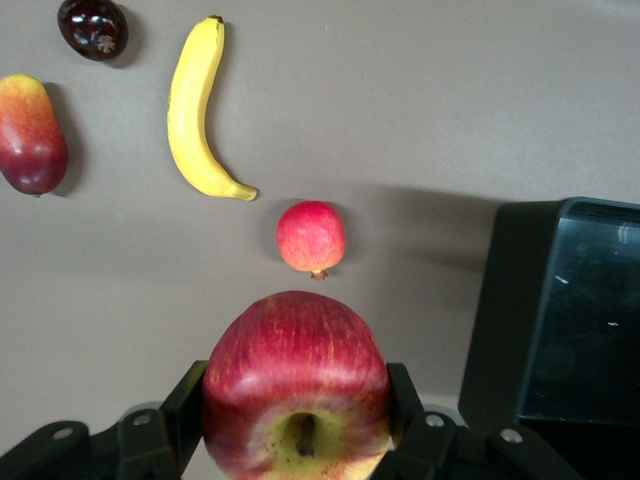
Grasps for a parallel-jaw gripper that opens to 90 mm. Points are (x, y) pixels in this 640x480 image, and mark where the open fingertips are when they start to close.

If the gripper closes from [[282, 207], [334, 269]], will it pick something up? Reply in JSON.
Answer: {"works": true}

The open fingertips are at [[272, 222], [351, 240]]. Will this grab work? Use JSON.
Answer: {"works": true}

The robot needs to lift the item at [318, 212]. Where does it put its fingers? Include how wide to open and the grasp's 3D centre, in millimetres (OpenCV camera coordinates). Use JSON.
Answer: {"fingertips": [[270, 229], [352, 239]], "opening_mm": 90, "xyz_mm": [-13, -10, 422]}

